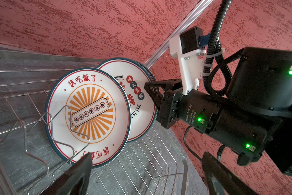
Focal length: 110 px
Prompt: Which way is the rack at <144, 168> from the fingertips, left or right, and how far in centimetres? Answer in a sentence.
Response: I'd say 0.6 cm to the left.

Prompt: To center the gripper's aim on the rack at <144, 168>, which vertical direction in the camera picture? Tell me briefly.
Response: Down, in its own frame.

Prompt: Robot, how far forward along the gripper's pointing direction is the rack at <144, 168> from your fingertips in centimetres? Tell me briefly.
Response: Looks like 16.4 cm.

